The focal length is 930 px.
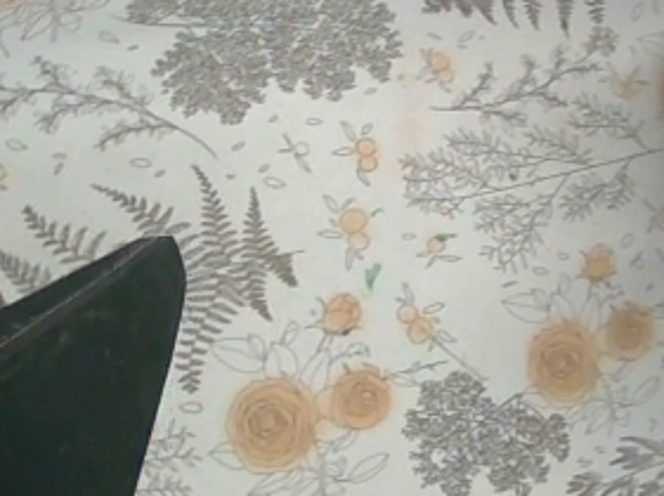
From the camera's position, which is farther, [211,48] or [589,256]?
[589,256]

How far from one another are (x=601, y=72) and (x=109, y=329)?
416 mm

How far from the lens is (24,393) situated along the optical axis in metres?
0.10

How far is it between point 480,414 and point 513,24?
7.96 inches

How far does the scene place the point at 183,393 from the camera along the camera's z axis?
1.372ft

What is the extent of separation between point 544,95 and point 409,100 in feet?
0.25

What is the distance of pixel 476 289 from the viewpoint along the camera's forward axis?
45.7 centimetres

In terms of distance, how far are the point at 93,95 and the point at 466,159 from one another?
179mm

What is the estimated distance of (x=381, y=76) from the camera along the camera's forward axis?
0.46m

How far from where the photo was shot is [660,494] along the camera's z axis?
467mm

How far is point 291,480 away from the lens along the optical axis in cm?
42.5

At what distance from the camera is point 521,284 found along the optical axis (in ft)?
1.52

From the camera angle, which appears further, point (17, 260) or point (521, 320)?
point (521, 320)

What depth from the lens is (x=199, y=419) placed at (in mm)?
419

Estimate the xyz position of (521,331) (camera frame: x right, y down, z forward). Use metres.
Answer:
(0.094, 0.042, 0.459)

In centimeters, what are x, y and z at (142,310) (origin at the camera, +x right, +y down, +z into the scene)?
(-2.7, 0.9, 14.0)

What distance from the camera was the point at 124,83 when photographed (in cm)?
42.8

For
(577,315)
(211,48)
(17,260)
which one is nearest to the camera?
(17,260)

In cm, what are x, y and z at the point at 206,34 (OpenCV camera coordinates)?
(-5.8, -10.1, 43.9)

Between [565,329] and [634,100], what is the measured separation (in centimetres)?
13.4

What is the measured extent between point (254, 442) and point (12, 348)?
0.33 m

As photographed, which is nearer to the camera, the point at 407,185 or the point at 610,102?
the point at 407,185

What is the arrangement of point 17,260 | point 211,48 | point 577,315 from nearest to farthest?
point 17,260 < point 211,48 < point 577,315
